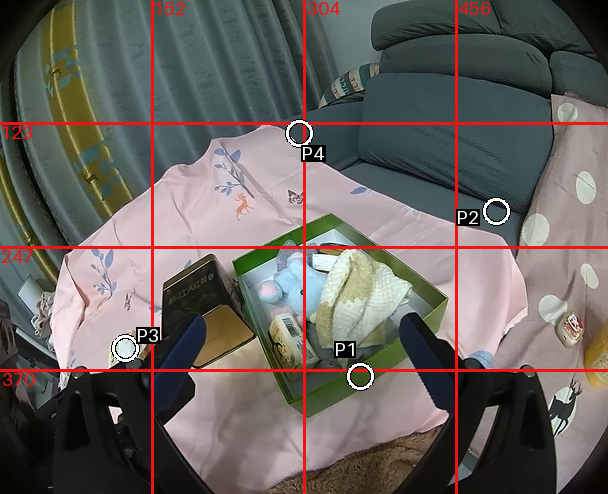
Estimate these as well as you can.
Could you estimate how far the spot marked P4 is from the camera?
About 77.8 cm.
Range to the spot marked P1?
About 20.9 cm.
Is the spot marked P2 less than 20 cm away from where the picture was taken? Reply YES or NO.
NO.
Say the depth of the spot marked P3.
About 31.7 cm.
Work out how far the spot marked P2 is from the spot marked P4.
About 68.4 cm.
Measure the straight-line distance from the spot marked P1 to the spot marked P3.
About 41.4 cm.
